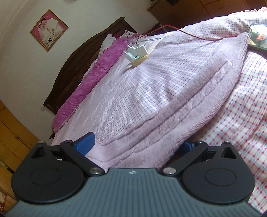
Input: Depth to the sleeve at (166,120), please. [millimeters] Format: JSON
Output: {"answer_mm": 175}
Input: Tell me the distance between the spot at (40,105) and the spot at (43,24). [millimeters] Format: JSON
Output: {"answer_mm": 1599}
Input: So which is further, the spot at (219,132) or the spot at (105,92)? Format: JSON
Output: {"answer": "spot at (105,92)"}
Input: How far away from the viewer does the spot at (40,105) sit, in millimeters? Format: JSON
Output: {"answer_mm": 1991}
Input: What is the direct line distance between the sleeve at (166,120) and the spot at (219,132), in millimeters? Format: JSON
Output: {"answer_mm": 80}
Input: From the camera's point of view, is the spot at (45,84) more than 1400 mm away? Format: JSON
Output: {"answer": true}
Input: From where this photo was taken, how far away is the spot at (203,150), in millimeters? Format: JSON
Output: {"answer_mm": 73}
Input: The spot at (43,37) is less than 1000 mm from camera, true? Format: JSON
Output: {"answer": false}
